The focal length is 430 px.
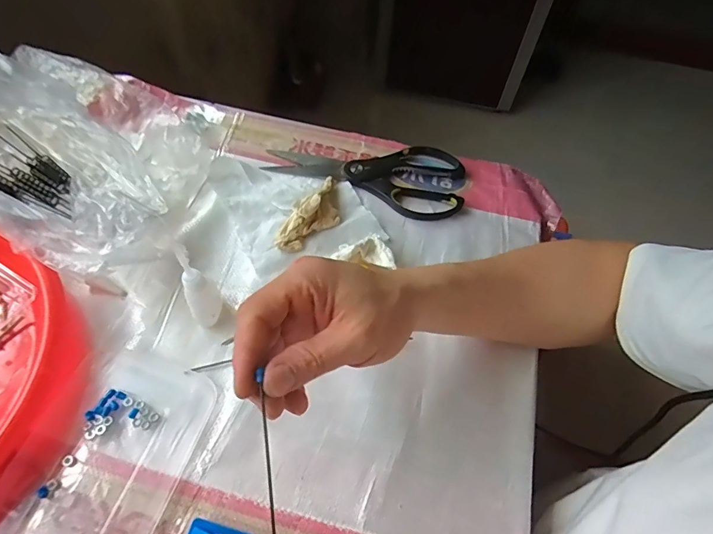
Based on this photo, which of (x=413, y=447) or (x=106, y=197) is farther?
(x=106, y=197)

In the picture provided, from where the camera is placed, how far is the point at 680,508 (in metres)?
0.216

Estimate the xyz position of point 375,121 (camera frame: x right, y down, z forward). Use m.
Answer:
(0.091, -0.711, 2.107)

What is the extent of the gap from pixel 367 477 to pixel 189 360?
0.174 meters

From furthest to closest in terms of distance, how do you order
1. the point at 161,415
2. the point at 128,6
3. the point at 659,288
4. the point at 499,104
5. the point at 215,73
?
the point at 499,104, the point at 215,73, the point at 128,6, the point at 161,415, the point at 659,288

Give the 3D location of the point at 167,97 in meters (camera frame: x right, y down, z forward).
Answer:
(-0.238, -0.214, 0.544)

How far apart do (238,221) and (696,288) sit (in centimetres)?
38.3

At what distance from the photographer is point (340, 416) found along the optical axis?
34.8 cm

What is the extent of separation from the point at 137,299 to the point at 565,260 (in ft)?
1.230

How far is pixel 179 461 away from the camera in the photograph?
12.76 inches

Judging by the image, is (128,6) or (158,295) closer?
(158,295)

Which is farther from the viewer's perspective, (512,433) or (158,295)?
(158,295)

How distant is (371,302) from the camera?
0.829ft

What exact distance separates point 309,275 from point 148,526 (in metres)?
0.219

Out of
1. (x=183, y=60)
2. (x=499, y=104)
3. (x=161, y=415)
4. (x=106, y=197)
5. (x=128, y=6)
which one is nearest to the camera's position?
(x=161, y=415)

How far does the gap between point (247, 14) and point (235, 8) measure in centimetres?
13.2

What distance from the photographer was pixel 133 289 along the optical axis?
0.402m

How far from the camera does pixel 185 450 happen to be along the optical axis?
0.328 m

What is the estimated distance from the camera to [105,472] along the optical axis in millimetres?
318

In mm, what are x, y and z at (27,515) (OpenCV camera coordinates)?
(-228, 173, 301)

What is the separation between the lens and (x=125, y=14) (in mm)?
1002

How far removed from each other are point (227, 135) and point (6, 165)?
0.237m

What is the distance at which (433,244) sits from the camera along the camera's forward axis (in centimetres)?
44.0
